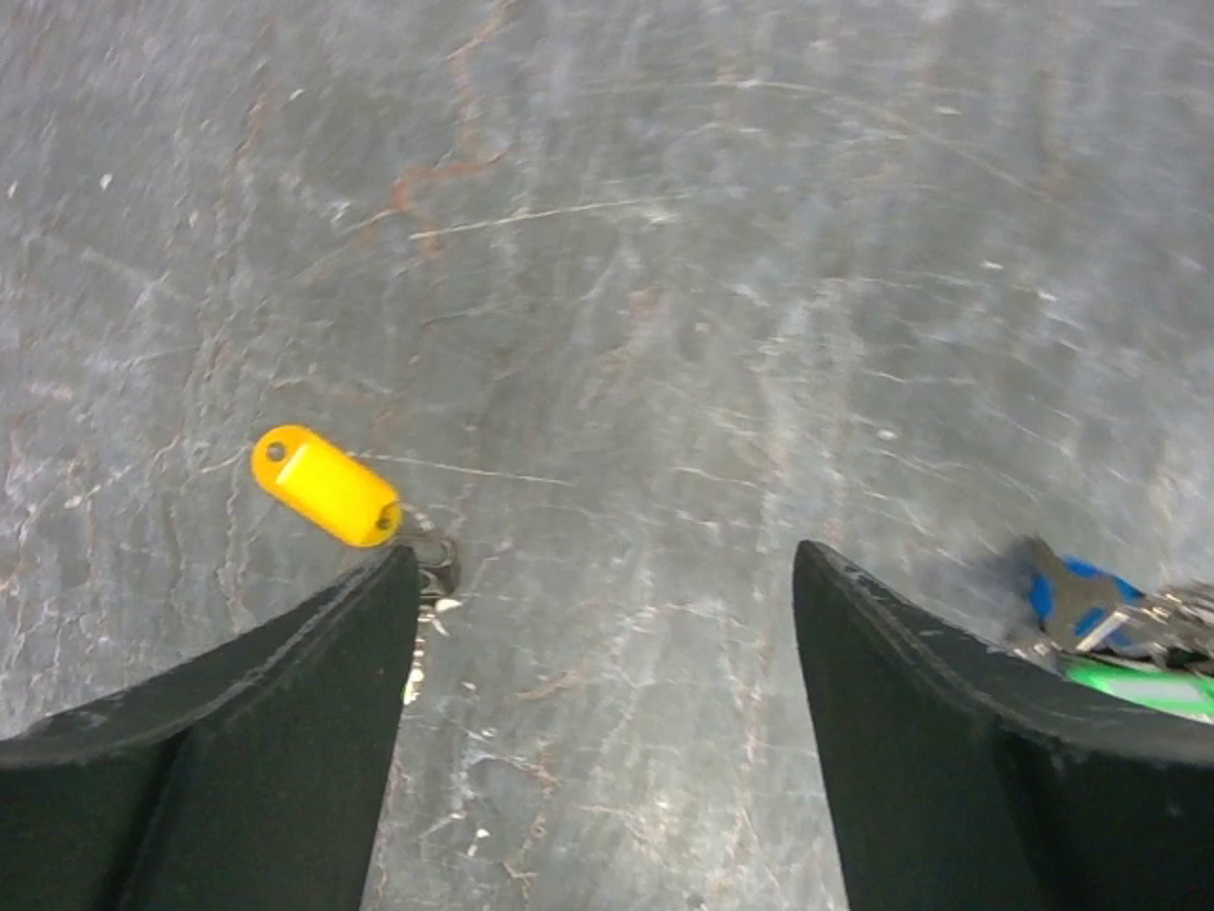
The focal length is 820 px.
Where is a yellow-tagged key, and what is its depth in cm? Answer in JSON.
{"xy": [334, 492], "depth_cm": 24.8}
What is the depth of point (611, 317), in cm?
26.8
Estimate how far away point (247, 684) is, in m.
0.084
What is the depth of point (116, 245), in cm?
24.6
